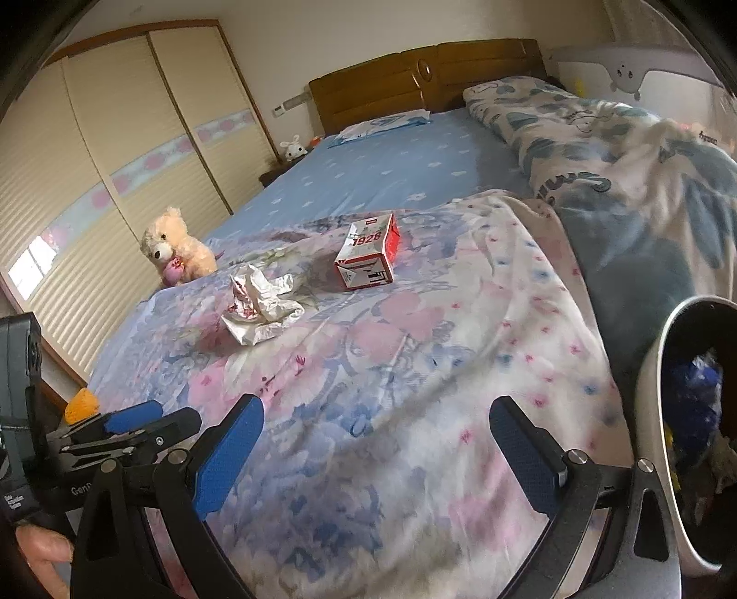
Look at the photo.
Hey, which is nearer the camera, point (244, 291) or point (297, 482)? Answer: point (297, 482)
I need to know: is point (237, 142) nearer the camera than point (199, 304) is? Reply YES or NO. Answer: NO
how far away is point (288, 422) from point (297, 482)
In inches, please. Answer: 1.8
